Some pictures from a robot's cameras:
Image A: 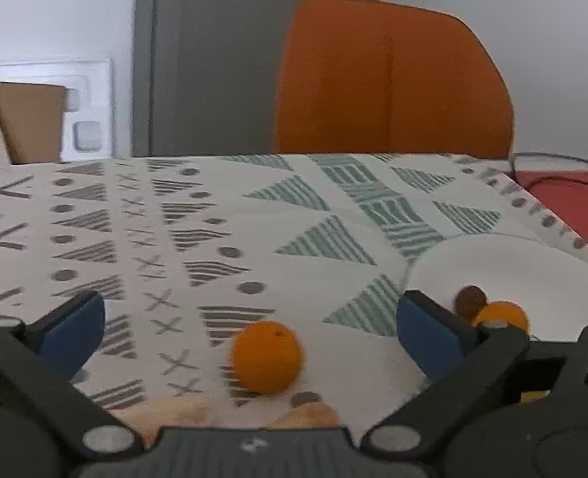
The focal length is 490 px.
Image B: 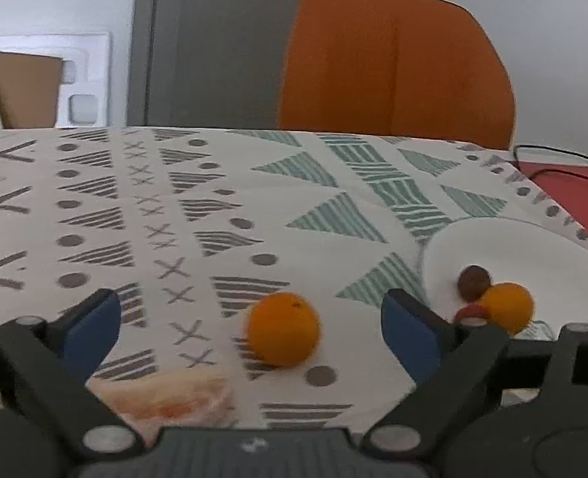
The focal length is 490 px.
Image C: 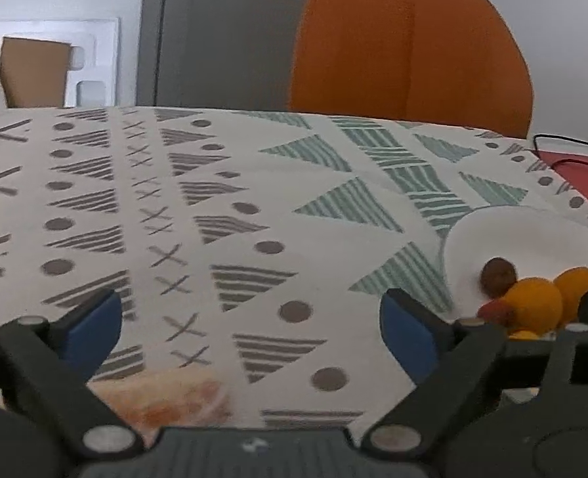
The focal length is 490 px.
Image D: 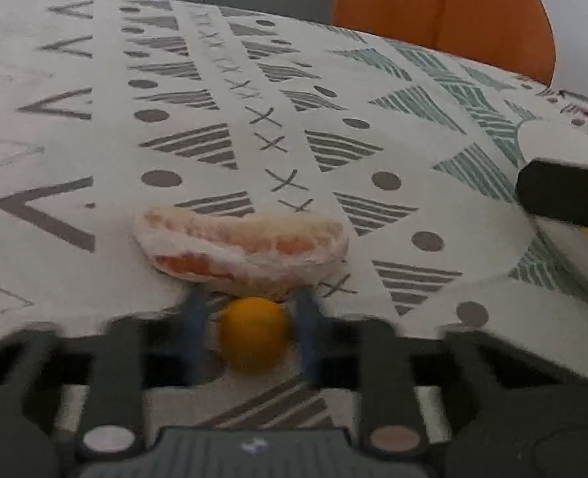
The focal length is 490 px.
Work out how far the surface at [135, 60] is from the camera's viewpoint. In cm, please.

30.0

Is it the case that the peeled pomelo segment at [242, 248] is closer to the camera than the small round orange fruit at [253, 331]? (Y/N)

N

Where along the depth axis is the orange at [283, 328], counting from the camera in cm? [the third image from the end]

26.0

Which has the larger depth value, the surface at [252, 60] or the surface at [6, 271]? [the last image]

surface at [252, 60]

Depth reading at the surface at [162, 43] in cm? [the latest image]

33.5

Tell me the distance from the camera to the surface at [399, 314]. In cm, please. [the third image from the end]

13.4

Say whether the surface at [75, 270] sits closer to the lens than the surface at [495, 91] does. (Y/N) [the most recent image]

Y

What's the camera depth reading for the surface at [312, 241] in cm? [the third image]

32.2

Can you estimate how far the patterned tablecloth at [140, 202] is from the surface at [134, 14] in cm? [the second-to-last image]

138.3

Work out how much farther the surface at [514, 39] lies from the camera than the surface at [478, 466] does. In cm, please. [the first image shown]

105.0

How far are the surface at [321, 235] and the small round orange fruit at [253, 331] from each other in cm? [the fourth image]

7.2

